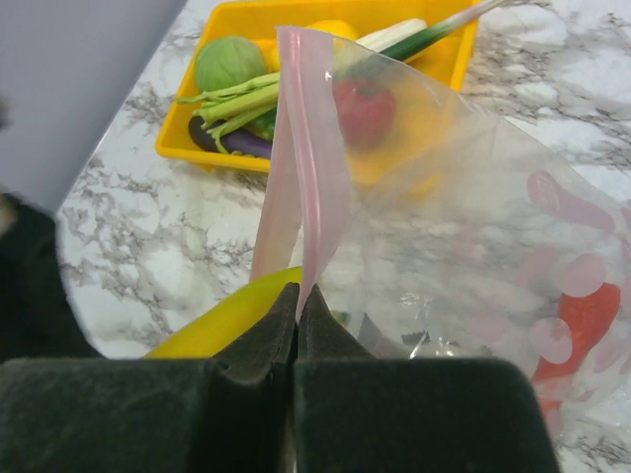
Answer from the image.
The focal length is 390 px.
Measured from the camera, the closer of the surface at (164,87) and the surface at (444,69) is the surface at (444,69).
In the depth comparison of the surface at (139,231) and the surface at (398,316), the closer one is the surface at (398,316).
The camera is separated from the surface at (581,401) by 32.4 cm.
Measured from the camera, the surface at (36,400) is 3.2 cm away.
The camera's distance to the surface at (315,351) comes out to 8.3 cm.
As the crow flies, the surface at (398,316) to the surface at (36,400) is 35.2 cm.
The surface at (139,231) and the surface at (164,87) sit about 25.4 cm from each other.
